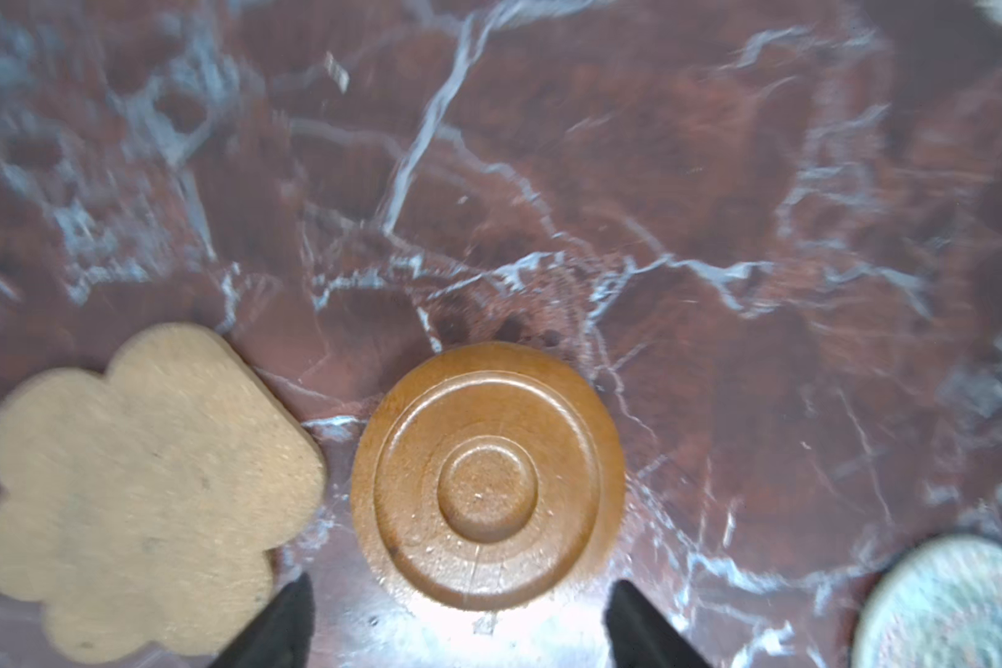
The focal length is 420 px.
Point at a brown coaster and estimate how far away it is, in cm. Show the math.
Position in the image: (487, 497)
Opposite edges: (358, 535), (611, 420)
Size in pixels = √((611 - 358)² + (535 - 420)²) = 278 px
Real size ≈ 10.7 cm
Distance from the camera = focal length × real size / size in pixels = 420 × 10.7 / 278 = 16.2 cm
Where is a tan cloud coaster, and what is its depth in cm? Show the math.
Position in the image: (158, 471)
Opposite edges: (33, 600), (260, 382)
Size in pixels = √((260 - 33)² + (600 - 382)²) = 315 px
Real size ≈ 11.6 cm
Distance from the camera = focal length × real size / size in pixels = 420 × 11.6 / 315 = 15.5 cm
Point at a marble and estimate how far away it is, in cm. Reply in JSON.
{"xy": [734, 202], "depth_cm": 17.2}
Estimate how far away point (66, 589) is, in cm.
15.8
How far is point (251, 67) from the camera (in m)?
0.155
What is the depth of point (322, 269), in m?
0.163
